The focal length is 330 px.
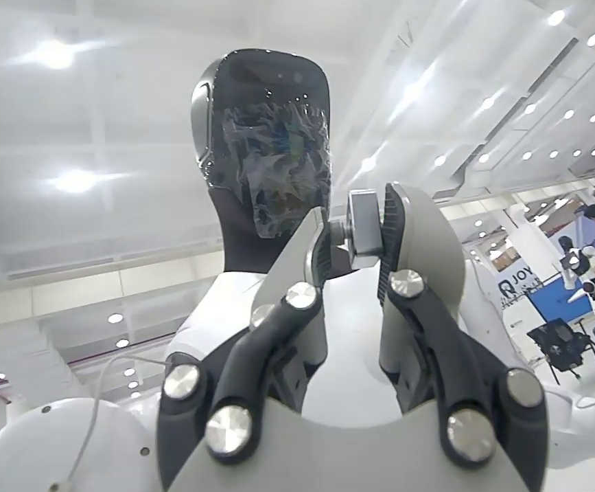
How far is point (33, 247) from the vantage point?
13.890 ft

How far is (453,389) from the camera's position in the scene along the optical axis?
0.213ft

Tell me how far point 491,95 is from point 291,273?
579.7 centimetres

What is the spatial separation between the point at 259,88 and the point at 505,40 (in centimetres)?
515.9

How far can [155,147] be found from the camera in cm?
367.9

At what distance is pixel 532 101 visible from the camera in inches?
190.73

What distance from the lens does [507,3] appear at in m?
3.364

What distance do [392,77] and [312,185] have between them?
163.65 inches

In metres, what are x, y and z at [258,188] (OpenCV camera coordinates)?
(-0.038, -0.063, 0.359)

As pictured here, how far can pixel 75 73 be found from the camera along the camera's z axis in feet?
9.527

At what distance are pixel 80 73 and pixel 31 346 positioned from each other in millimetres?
3436

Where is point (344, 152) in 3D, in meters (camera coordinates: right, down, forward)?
(0.705, -1.330, 4.538)

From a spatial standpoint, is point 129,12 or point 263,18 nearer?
point 129,12

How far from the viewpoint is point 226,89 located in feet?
1.120

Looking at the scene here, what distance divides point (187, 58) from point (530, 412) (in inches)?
144.68

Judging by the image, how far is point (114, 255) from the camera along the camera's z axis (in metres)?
4.765

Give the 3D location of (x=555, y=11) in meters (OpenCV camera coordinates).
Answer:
(3.503, -3.181, 3.615)

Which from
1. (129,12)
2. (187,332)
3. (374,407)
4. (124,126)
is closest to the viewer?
(374,407)

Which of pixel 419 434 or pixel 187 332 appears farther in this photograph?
pixel 187 332

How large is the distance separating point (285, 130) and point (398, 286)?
309mm

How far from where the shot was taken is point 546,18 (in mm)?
3657

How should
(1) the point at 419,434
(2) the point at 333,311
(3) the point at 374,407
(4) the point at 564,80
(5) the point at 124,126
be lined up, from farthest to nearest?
(4) the point at 564,80 → (5) the point at 124,126 → (2) the point at 333,311 → (3) the point at 374,407 → (1) the point at 419,434

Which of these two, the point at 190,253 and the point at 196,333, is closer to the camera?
the point at 196,333
